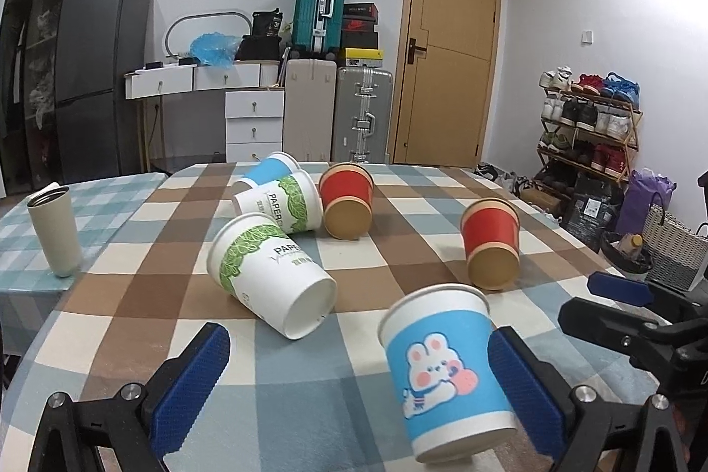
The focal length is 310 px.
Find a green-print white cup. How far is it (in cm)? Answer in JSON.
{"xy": [252, 259], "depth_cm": 23.9}
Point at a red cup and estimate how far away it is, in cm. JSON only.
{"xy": [490, 223], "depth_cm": 34.8}
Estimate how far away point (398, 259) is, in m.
0.384
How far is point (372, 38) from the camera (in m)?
1.913
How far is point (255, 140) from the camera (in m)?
1.990
